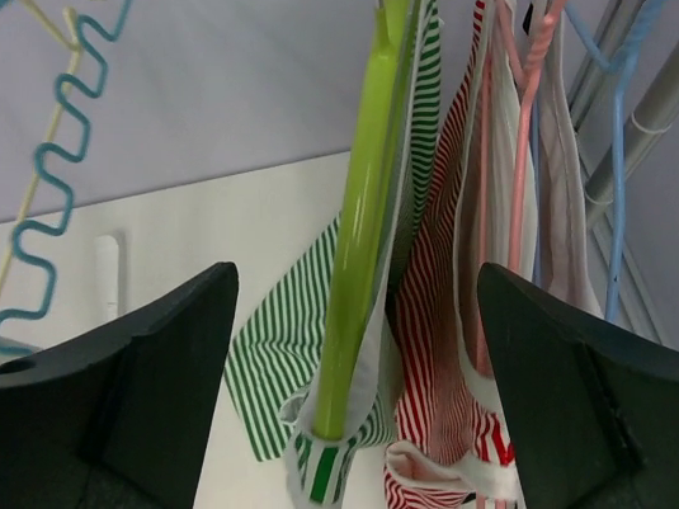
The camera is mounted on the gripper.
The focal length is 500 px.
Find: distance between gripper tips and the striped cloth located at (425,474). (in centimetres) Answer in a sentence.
Measured at the fingertips, my distance to the striped cloth located at (425,474) is 22.3 centimetres.
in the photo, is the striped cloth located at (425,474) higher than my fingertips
No.
